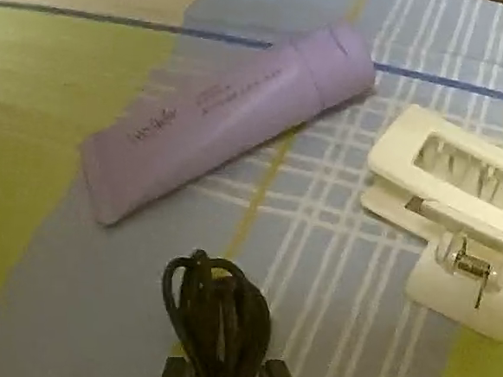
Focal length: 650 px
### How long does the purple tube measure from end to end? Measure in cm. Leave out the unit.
11.3

